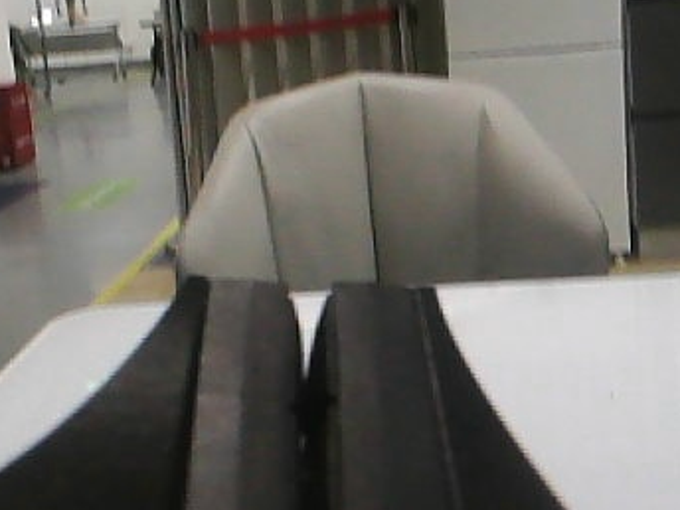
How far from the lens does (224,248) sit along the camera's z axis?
109.7 cm

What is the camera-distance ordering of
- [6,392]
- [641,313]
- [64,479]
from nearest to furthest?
[64,479]
[6,392]
[641,313]

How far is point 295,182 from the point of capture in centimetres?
117.7

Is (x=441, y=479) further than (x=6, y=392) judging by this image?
No

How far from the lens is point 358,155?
1208 mm

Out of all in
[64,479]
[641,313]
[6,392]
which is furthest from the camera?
[641,313]

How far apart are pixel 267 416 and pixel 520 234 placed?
1061 mm

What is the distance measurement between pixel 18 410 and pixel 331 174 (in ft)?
1.825

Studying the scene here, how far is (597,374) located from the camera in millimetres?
715

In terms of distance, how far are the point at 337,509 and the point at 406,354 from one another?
2.4 centimetres

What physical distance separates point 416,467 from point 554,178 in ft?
3.510

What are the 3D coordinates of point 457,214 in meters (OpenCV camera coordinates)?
(0.142, -0.049, 1.175)

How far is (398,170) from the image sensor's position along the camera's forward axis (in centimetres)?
119.9

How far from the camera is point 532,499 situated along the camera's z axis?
8.3 centimetres

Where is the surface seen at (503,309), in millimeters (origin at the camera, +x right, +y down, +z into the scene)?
(141, 46, 857)

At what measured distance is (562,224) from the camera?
3.606 feet

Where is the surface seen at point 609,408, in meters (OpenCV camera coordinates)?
(0.176, 0.099, 0.661)

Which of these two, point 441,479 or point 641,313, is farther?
point 641,313

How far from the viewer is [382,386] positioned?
9.4 centimetres

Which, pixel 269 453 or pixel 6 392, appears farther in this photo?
pixel 6 392

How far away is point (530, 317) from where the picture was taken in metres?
0.836

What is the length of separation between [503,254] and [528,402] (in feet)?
1.581

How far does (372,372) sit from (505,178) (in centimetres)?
107.0
